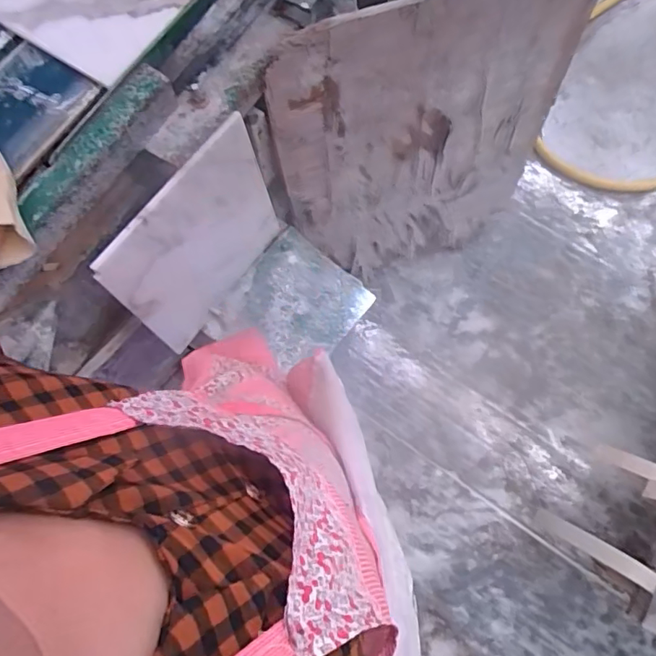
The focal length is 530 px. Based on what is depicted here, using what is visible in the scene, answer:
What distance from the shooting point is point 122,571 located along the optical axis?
221mm

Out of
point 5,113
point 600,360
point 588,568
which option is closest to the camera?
point 5,113

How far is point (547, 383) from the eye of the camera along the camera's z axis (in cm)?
132.7

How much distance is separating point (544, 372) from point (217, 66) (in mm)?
1052

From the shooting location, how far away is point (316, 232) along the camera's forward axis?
1.169 m

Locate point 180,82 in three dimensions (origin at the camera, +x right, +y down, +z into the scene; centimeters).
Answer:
(-20.6, -34.3, 72.8)

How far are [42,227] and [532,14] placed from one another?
0.765 m

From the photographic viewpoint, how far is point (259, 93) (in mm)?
790

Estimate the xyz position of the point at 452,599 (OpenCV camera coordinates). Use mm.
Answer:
(283, 612, 1203)

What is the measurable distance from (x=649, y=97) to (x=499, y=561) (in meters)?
1.437

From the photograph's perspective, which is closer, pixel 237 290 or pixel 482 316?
pixel 237 290

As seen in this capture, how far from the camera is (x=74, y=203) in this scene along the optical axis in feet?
2.180

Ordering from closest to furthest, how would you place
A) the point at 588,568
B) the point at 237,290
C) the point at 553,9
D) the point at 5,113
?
the point at 5,113
the point at 553,9
the point at 237,290
the point at 588,568

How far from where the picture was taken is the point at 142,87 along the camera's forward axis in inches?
26.34

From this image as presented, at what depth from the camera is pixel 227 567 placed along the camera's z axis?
24.8cm

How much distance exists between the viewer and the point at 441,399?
1.347m

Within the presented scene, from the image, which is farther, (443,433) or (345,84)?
(443,433)

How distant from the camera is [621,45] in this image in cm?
161.2

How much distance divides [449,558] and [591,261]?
2.858ft

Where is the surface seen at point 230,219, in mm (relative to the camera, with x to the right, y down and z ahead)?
(-162, -181, 874)

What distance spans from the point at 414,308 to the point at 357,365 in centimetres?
22.0

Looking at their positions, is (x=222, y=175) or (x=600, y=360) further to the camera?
(x=600, y=360)

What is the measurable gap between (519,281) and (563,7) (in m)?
0.750
